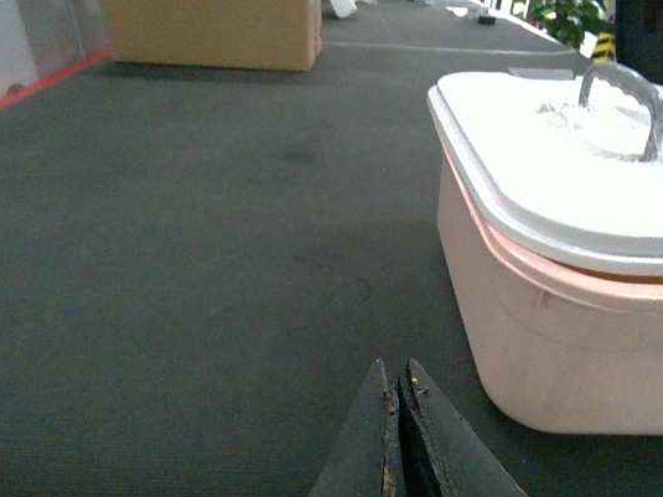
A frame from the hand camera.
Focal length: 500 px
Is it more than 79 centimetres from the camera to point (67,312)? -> nope
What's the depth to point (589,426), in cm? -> 30.2 centimetres
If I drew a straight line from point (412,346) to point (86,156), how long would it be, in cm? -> 55.9 centimetres
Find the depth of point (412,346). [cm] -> 39.4 centimetres
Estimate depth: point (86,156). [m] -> 0.718 metres
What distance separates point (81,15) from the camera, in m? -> 1.196 metres
